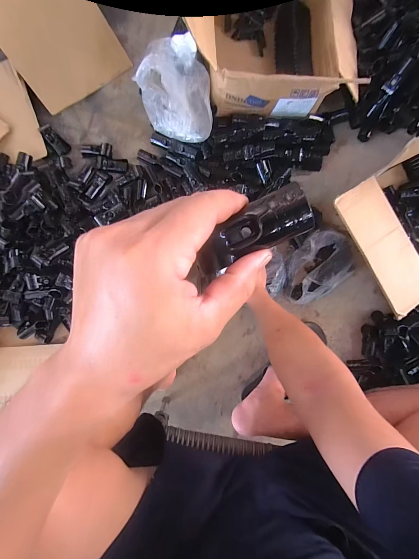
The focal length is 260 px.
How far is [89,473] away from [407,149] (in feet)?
2.32

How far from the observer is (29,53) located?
0.66m

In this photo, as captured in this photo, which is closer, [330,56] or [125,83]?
[330,56]

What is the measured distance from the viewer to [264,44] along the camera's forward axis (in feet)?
2.44

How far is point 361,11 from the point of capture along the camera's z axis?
728mm

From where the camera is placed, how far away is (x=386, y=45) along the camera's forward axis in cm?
68.1

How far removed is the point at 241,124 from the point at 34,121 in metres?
0.55

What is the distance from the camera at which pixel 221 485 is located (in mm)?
411

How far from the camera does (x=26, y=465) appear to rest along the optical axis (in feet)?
0.48

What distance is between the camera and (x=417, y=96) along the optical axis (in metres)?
0.68

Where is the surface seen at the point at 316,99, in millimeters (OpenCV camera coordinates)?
(264, -445, 643)

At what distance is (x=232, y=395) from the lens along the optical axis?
70.4 cm

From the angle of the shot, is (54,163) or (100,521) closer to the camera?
(100,521)

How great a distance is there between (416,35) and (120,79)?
2.487 ft

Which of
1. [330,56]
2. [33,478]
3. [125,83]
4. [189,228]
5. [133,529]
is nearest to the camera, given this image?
[189,228]

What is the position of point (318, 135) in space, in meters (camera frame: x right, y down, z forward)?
(0.291, -0.383, 0.691)

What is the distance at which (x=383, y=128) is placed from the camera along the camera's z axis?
0.70 m

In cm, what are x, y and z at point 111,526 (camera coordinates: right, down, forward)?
(-9.7, 24.4, 25.7)

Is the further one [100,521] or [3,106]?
[3,106]

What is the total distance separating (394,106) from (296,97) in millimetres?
283

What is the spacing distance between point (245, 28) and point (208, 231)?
0.92 m

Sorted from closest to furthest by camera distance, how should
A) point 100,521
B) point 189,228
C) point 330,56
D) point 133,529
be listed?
point 189,228, point 100,521, point 133,529, point 330,56

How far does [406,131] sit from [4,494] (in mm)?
1026
